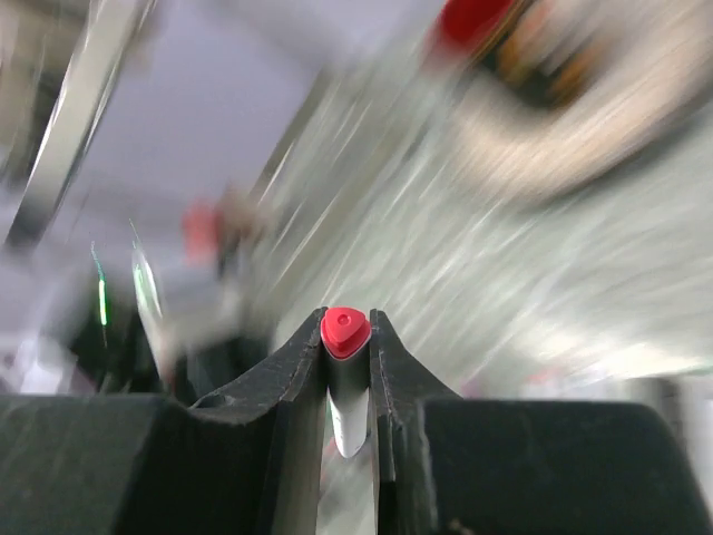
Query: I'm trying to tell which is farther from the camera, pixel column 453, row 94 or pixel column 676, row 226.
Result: pixel column 453, row 94
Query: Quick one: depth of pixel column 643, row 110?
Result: ~13.3 inches
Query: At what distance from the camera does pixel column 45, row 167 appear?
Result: ~18.8 inches
